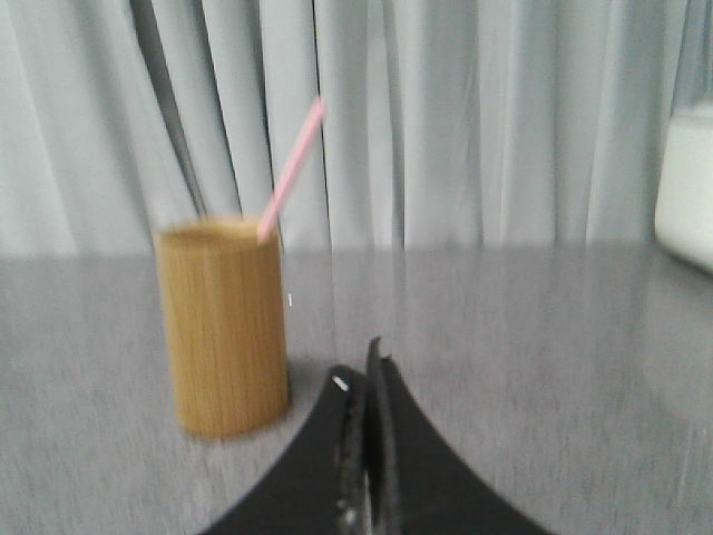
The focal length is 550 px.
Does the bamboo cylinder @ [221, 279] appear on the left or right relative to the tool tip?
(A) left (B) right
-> (A)
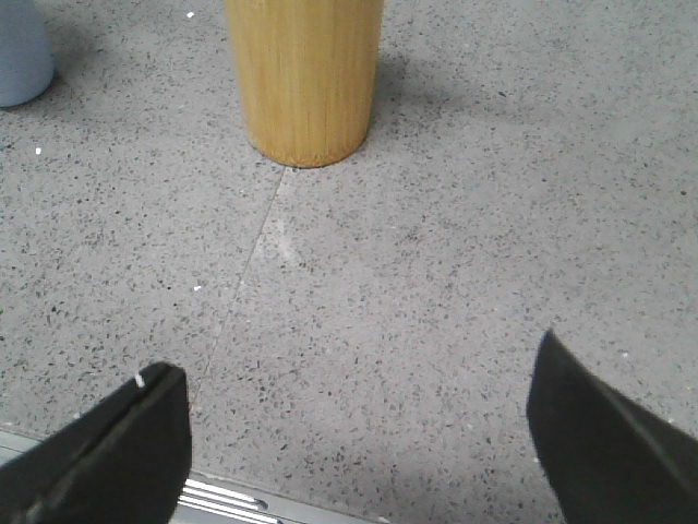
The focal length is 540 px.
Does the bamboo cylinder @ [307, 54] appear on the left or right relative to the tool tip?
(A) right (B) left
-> (B)
